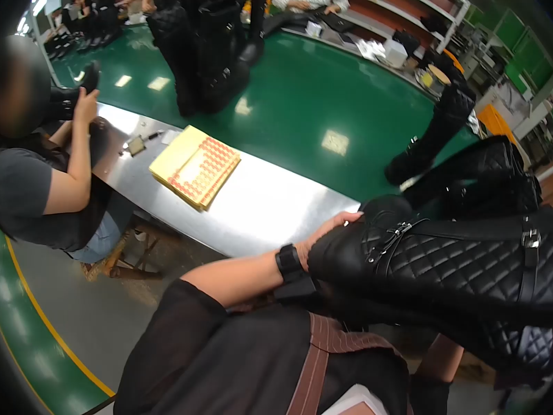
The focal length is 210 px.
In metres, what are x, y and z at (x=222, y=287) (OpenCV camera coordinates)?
(-0.086, 0.126, 0.309)

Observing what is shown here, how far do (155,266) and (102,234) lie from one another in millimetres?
624

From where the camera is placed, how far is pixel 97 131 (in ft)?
1.71

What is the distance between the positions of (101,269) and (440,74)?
1836 millimetres

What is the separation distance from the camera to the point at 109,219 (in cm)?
54.8

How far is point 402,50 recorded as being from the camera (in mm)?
730

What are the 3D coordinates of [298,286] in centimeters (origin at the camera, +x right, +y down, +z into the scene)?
(3.3, 11.7, 29.8)

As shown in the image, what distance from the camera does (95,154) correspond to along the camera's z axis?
48.3cm

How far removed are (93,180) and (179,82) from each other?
0.39 metres

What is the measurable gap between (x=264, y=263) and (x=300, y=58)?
1.59m

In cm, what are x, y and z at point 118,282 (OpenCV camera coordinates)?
(-103.8, 48.8, 103.1)

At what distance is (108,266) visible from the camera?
0.60 meters

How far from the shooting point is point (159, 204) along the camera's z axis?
0.44 m

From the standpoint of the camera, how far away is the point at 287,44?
3.886 feet

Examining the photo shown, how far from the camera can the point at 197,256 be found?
1128mm

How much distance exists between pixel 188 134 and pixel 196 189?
165 millimetres

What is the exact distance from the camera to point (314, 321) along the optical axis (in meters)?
0.24

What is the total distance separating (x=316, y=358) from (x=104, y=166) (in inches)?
27.83
